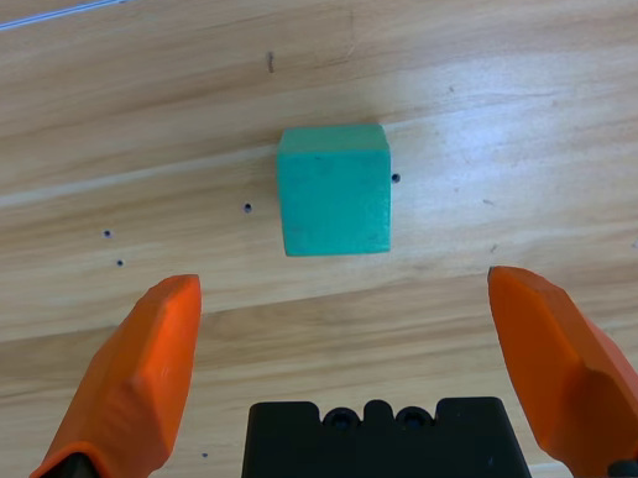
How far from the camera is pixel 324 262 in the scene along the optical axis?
0.764 feet

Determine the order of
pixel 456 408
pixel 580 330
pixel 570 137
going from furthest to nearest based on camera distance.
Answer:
pixel 570 137
pixel 580 330
pixel 456 408

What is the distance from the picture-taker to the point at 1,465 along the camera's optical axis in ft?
0.989

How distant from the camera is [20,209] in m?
0.225

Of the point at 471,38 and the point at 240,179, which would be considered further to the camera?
the point at 240,179

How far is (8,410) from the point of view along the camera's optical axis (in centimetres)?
28.1

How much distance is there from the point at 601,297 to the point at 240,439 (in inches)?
8.35

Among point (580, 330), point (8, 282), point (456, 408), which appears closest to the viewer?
point (456, 408)

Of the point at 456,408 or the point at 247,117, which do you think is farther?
the point at 247,117

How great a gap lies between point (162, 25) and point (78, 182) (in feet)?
0.262

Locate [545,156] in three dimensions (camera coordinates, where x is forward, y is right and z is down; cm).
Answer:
(20.8, 9.6, -3.5)

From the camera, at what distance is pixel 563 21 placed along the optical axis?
18.6cm

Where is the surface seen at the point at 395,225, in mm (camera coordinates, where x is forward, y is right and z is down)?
(224, 35, -6)

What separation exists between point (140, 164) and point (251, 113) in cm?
5.5

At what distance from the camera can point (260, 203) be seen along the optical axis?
22.1cm

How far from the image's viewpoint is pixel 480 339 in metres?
0.249

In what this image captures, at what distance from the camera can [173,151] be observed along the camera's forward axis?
212 millimetres

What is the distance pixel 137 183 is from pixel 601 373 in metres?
0.192

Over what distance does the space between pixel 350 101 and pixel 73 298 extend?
0.169 metres

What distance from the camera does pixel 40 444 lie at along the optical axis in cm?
29.2

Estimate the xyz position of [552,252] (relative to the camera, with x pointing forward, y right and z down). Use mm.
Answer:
(227, 109, 6)

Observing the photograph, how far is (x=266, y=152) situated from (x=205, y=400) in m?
0.150
